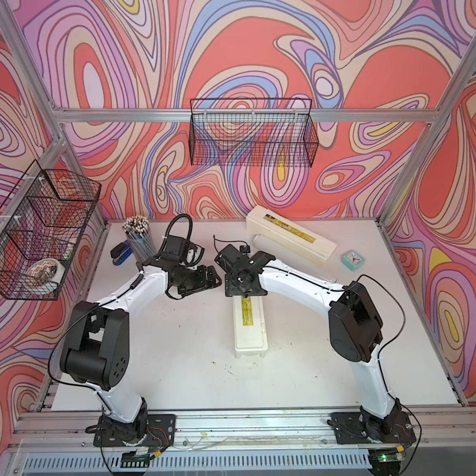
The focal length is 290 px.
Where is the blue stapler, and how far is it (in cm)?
(119, 252), 106.4 cm
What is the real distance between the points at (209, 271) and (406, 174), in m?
0.812
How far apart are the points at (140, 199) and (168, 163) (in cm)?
20.7
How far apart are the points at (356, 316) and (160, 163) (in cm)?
82.9
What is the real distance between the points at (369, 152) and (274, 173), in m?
0.342
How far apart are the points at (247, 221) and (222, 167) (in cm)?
22.4
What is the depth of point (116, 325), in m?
0.469
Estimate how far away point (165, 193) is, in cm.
116.5
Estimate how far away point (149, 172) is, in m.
1.091
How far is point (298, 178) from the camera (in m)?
1.122
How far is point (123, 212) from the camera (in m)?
1.232
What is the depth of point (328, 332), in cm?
55.1
